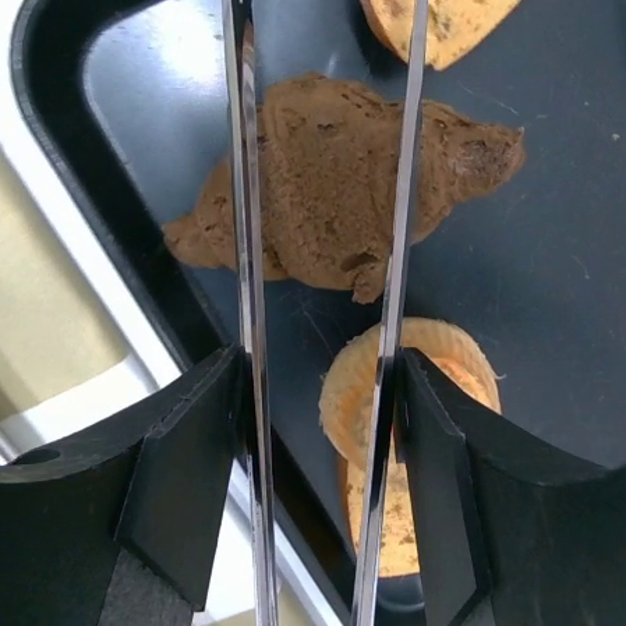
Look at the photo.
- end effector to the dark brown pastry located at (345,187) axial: 4.8 cm.
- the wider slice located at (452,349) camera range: 19.1 cm.
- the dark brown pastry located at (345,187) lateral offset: Right: 0.7 cm.
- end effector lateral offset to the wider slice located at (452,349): Right: 4.4 cm.
